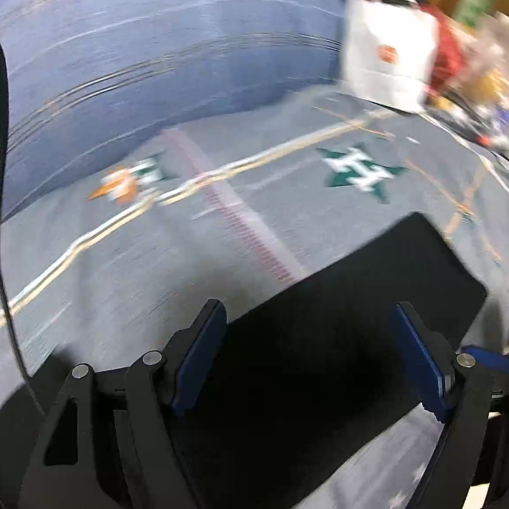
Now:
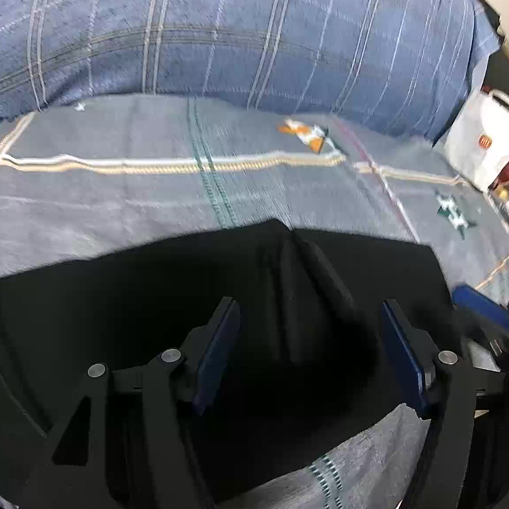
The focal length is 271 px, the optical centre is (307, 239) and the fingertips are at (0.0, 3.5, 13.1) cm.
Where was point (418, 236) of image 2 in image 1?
[287, 248]
